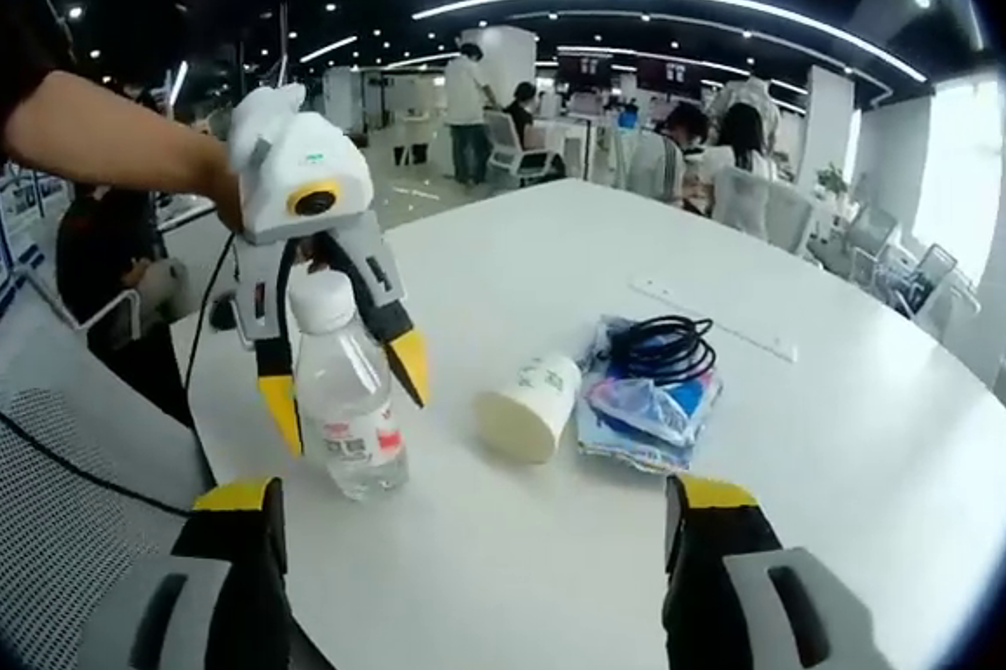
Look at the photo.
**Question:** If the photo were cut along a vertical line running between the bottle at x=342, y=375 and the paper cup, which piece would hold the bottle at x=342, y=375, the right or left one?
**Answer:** Left

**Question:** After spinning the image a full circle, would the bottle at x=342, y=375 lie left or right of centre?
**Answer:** Left

